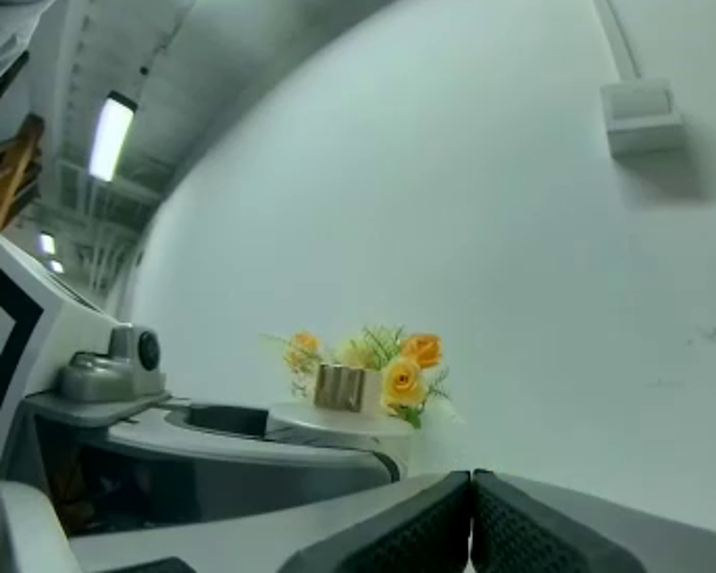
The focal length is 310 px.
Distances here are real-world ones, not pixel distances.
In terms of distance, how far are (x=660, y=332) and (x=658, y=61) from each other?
385mm

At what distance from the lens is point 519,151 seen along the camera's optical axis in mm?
367

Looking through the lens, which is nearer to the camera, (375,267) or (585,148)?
(585,148)

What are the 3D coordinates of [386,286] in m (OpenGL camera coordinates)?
(0.040, 0.000, -0.466)

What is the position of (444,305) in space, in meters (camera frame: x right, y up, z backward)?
(0.106, -0.023, -0.383)

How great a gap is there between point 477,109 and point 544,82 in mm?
113

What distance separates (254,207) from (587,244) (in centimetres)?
87.4

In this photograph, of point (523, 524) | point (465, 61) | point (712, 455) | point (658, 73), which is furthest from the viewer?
point (465, 61)

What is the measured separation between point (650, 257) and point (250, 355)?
29.33 inches

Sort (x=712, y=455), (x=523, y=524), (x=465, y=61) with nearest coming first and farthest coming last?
(x=523, y=524) < (x=712, y=455) < (x=465, y=61)

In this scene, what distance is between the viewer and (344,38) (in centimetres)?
96.6

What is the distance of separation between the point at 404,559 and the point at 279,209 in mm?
810

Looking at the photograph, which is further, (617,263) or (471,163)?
(471,163)

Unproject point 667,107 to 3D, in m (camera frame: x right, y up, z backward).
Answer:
(0.298, 0.203, -0.198)

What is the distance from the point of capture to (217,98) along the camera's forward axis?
1886mm

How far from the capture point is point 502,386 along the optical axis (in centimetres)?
30.0

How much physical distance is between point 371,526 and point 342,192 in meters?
0.609

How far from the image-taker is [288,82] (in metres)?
1.173

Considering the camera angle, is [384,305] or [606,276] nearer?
[606,276]

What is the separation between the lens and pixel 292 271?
673mm

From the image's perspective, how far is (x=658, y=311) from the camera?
7.90 inches

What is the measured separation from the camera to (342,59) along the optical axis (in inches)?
35.22

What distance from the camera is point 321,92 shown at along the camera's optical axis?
2.928 ft
